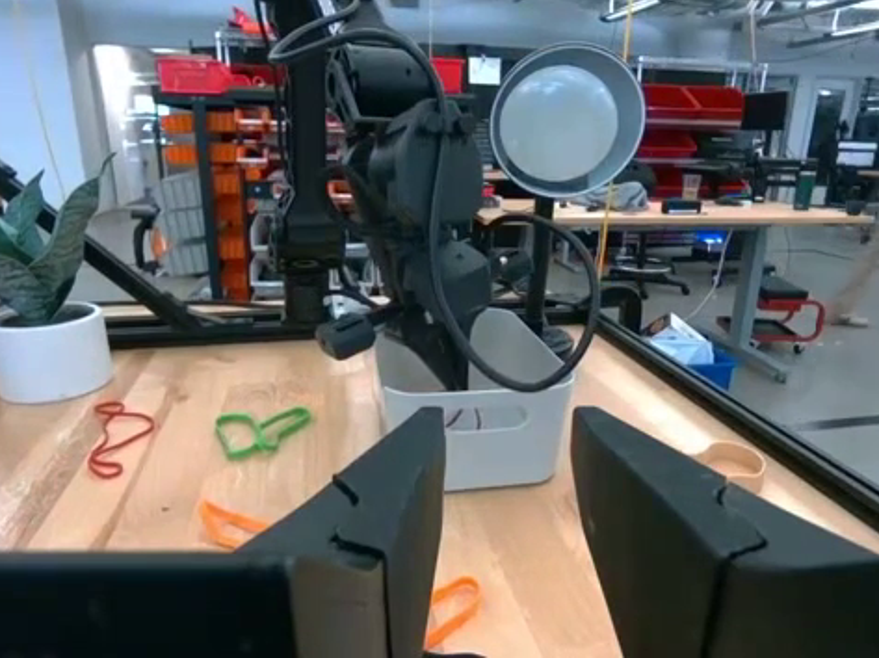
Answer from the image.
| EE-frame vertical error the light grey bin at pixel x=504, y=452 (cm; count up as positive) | -18 |
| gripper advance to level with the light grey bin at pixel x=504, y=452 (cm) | 27 |
